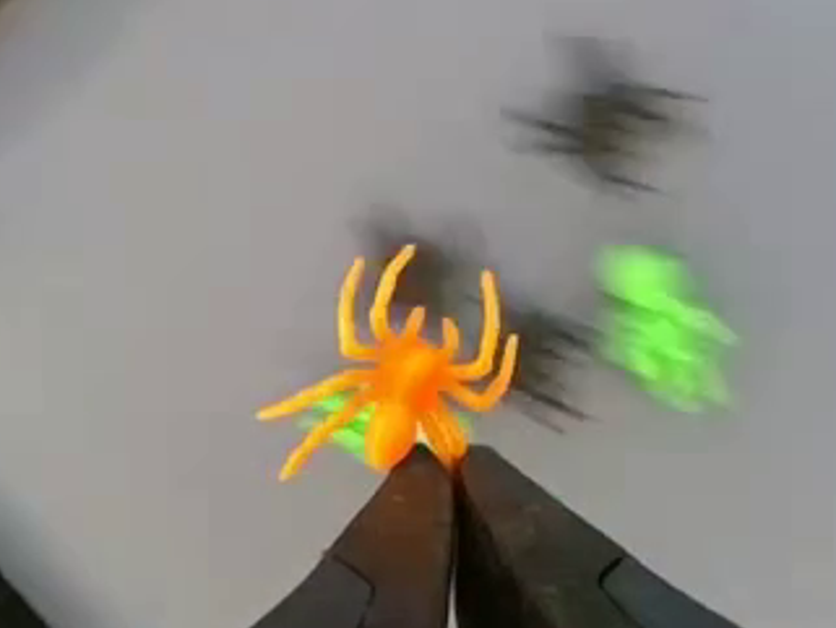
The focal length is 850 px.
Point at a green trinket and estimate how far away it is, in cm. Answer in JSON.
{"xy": [662, 337], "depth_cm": 17.9}
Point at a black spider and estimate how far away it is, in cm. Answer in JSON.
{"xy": [602, 115], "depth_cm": 17.8}
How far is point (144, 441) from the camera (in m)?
0.211
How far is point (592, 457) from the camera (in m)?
0.192
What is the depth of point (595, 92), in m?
0.178
